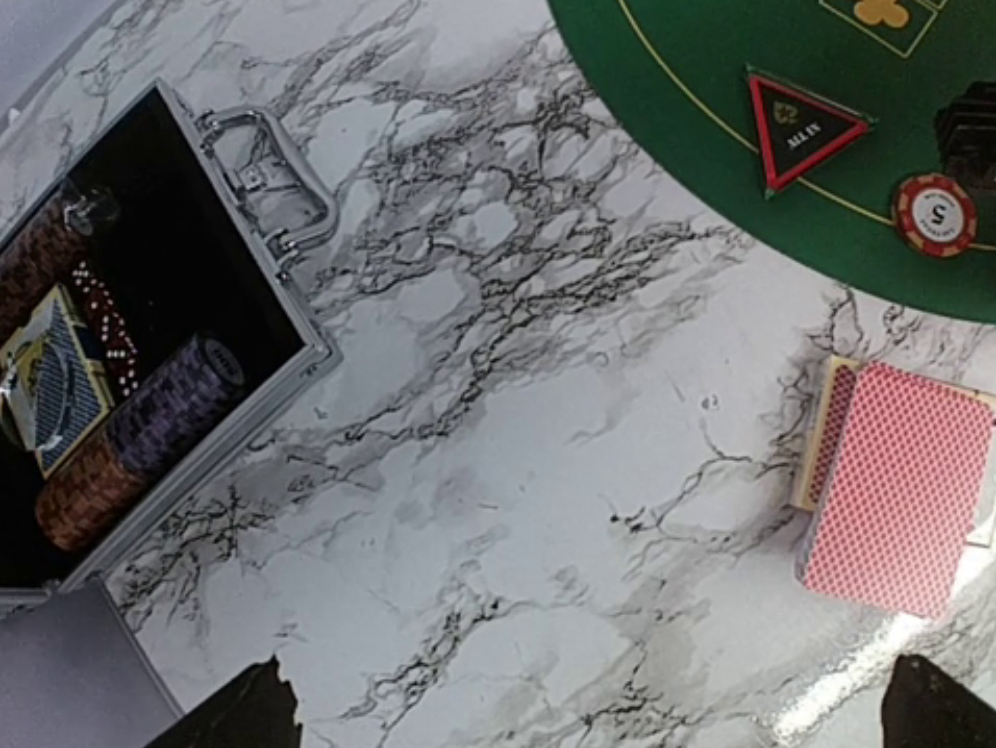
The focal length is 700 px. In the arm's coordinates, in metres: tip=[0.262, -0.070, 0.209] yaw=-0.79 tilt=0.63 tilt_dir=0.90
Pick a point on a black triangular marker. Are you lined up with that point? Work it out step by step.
Black triangular marker: at (805, 128)
Spot straight below the gripper: (629, 560)
Offset right in the image: about 0.090 m
Offset up in the image: about 0.195 m
Image right, in the arm's axes = (cos(yaw), sin(yaw)) = (cos(-0.79), sin(-0.79)) = (0.704, -0.710)
Image up, in the arm's axes = (-sin(yaw), cos(yaw)) = (0.710, 0.704)
Move = offset right * image right + offset up * image up = 0.090 * (0.704, -0.710) + 0.195 * (0.710, 0.704) = (0.202, 0.073) m
Goal = tip + move = (0.262, -0.070) + (0.202, 0.073) = (0.464, 0.003) m
Length of the move = sqrt(0.202^2 + 0.073^2) = 0.215 m
Lined up (within 0.02 m)? 0.215 >= 0.02, so no
